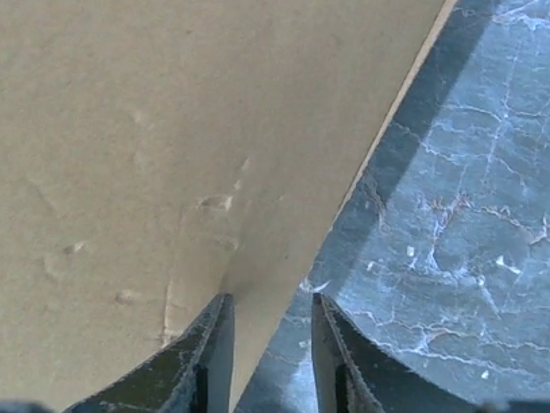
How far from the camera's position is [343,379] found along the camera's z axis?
0.288ft

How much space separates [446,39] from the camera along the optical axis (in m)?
0.186

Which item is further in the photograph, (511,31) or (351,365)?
(511,31)

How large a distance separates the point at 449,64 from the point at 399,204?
5.2 cm

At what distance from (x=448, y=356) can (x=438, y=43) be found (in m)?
0.113

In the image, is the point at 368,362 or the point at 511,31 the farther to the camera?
the point at 511,31

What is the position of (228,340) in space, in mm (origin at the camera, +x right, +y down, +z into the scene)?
(-11, 33, 128)

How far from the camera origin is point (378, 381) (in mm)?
85

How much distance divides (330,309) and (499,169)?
9.3 centimetres

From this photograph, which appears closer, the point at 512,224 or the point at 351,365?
the point at 351,365

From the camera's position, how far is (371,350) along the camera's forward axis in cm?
10.1

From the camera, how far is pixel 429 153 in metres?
0.190

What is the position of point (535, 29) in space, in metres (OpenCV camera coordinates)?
(0.087, -0.059, 0.179)

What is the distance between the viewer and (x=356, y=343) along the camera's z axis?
0.342 feet

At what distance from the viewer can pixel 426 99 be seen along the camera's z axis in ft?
0.621

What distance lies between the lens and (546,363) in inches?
7.26

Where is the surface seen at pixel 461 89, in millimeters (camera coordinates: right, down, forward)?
(65, -41, 186)

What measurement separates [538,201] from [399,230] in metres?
0.048

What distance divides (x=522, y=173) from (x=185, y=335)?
133mm

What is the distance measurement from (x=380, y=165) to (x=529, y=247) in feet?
0.196

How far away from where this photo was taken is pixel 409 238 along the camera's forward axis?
19.4cm
